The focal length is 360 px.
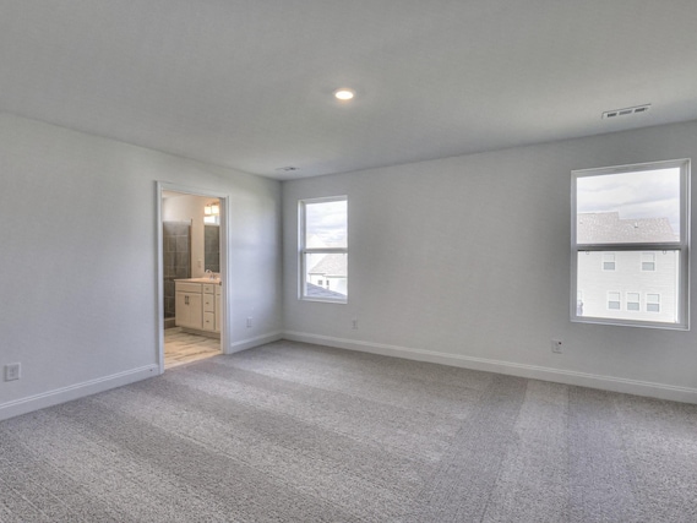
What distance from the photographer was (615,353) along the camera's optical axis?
10.8ft

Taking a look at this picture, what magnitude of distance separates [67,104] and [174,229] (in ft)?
13.7

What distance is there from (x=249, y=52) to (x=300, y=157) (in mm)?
2144

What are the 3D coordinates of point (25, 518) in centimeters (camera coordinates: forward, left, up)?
(181, 155, -124)

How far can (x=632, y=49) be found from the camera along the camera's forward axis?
1.94 m

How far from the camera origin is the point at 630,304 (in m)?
3.26

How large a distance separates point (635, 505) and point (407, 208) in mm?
3327

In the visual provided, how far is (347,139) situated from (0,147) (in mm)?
2750

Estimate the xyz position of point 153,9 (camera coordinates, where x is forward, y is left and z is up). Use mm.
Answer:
(1676, 874, 1137)

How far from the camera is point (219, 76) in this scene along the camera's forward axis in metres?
2.30

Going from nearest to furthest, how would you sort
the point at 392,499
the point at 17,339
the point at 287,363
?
the point at 392,499
the point at 17,339
the point at 287,363

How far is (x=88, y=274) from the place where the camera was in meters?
3.42

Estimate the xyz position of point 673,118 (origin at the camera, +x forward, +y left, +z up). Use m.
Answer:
(2.90, -2.67, 1.18)

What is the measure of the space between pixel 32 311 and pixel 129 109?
183 centimetres

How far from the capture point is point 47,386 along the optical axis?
3.15 metres

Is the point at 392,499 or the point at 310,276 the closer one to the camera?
the point at 392,499

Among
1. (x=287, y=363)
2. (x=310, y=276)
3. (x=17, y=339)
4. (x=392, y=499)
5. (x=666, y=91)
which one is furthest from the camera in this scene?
(x=310, y=276)

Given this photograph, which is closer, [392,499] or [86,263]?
[392,499]

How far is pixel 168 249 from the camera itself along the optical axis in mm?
6747

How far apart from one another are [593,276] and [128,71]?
161 inches

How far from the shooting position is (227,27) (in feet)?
5.96

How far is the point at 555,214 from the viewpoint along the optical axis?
139 inches
